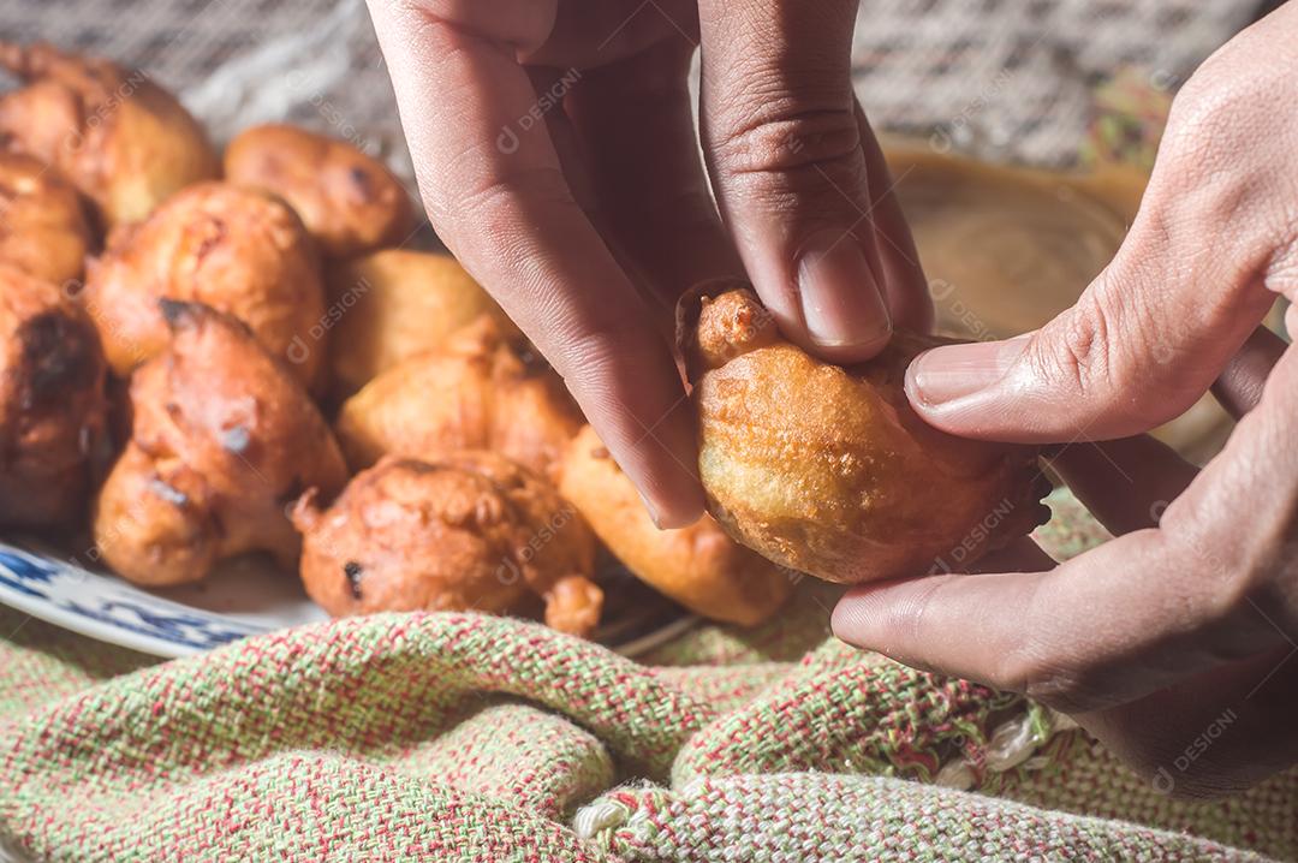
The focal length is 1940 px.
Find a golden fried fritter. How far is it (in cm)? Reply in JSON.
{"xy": [839, 454], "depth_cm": 25.2}
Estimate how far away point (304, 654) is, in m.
0.301
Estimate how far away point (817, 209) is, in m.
0.260
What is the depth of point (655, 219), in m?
0.321
